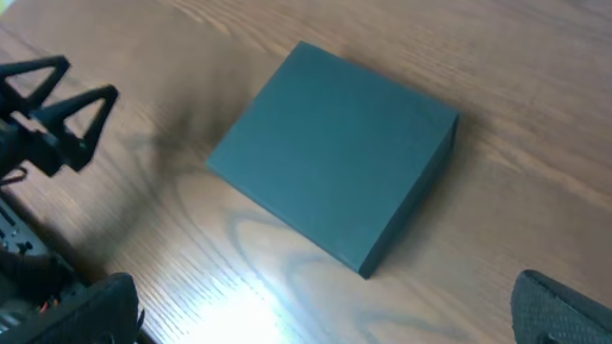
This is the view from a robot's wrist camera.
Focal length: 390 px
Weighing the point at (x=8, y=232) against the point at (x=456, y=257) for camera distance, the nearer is the point at (x=456, y=257).
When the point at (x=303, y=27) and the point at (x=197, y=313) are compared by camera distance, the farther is the point at (x=303, y=27).
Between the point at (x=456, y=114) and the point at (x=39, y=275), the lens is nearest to the point at (x=456, y=114).
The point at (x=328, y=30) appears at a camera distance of 54.8 centimetres.
